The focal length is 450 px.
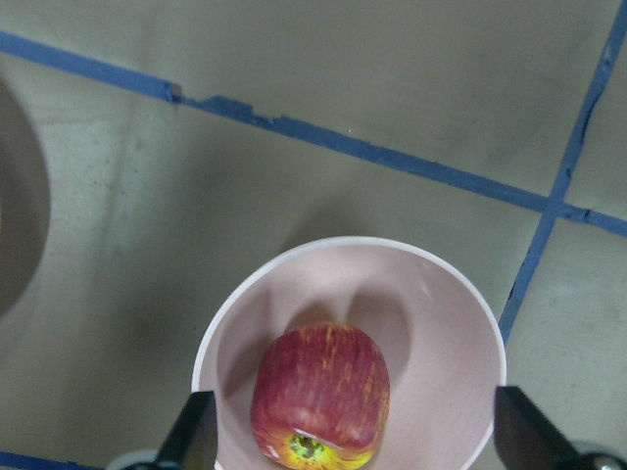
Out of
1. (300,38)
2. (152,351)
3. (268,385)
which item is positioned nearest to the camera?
(268,385)

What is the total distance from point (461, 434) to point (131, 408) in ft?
0.639

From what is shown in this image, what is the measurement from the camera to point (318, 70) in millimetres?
247

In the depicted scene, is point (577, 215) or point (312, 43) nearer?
point (312, 43)

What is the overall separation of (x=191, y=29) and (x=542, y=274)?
0.825ft

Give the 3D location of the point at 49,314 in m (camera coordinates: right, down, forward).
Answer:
(-0.155, 0.047, 0.261)

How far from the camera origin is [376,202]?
0.873 feet

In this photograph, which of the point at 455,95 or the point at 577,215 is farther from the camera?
the point at 577,215

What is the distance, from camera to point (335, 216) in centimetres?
26.6

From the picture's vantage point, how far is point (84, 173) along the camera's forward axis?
0.807 ft

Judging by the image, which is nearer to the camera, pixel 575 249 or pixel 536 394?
pixel 575 249

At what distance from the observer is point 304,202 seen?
262mm

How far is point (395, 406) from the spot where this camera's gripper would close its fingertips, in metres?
0.126

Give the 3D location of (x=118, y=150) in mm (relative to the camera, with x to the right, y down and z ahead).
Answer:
(-108, -45, 245)

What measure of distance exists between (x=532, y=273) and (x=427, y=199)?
85mm

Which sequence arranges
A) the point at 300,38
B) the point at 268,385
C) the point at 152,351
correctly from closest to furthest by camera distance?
the point at 268,385 → the point at 300,38 → the point at 152,351

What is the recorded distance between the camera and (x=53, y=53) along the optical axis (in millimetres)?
232

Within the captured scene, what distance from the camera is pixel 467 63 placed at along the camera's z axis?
0.254 m

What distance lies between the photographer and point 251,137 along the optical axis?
0.251 metres

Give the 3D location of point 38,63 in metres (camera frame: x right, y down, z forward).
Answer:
(-0.144, -0.088, 0.232)

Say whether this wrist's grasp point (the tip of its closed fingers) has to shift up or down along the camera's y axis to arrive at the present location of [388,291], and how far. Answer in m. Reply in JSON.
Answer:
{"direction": "up", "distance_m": 0.025}

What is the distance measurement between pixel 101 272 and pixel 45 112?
9.1 centimetres

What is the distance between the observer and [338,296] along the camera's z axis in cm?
26.9

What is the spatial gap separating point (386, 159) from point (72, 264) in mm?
189

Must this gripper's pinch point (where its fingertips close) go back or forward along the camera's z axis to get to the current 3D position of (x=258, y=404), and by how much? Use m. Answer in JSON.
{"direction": "forward", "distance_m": 0.062}

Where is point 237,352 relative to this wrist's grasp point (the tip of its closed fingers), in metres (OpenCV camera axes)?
(-0.055, 0.005, 0.083)

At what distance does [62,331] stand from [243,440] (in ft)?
0.409
